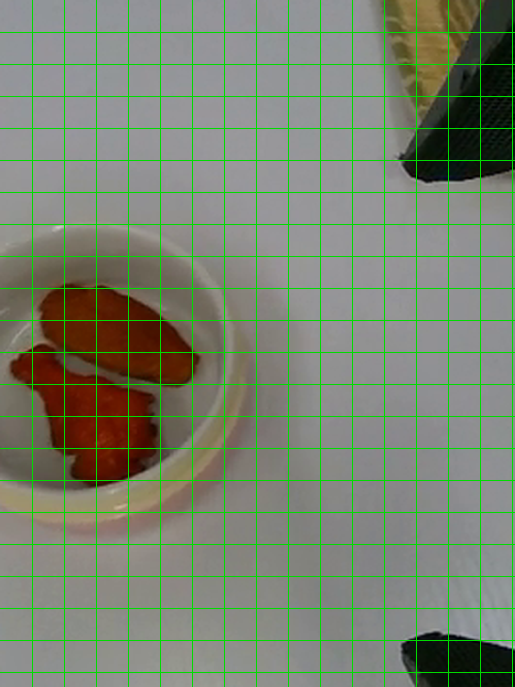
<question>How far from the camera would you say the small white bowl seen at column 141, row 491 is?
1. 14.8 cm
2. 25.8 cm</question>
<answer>2</answer>
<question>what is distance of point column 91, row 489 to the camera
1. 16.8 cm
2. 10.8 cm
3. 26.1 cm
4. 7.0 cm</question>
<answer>3</answer>
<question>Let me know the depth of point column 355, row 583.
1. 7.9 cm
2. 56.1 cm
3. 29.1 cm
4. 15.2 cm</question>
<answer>3</answer>
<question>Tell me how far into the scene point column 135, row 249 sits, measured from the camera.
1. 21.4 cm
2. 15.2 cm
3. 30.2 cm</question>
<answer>3</answer>
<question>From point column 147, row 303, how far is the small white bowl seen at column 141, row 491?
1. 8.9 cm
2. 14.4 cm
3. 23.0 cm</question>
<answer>1</answer>
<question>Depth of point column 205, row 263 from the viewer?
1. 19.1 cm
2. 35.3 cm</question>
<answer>2</answer>
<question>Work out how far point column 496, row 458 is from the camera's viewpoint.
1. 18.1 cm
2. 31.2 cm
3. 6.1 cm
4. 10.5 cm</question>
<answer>2</answer>
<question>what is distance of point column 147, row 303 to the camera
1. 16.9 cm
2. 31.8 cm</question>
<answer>2</answer>
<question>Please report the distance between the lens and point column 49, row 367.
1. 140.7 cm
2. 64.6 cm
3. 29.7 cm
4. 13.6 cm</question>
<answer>3</answer>
